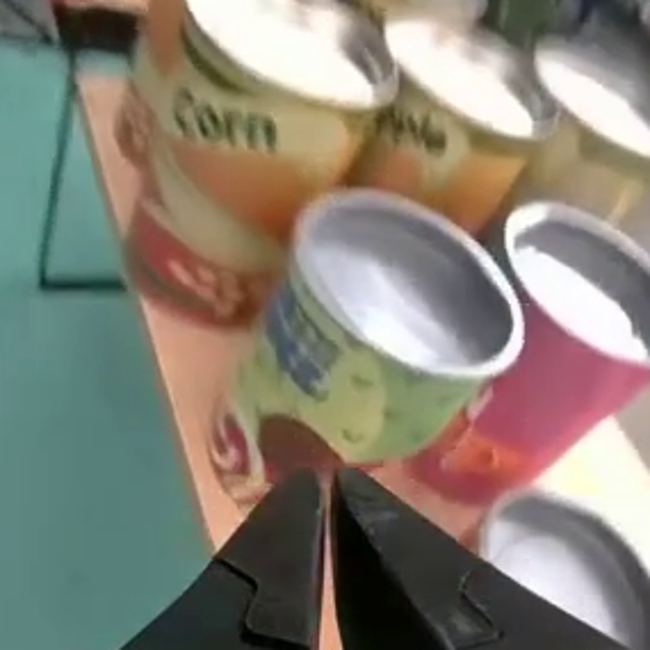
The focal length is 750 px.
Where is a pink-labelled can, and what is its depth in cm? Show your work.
Position in the image: (605, 313)
Opposite edges: (521, 484), (614, 227)
Apparent size = √((614 − 521)² + (484 − 227)²) = 273 px
True size ≈ 9.0 cm
Depth = focal length × true size ÷ apparent size = 750 × 9.0 ÷ 273 = 24.7 cm
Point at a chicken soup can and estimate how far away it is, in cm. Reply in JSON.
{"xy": [616, 144], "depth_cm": 26.6}
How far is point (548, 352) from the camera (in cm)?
21.1
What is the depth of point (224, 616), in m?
0.064
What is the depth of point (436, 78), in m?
0.240
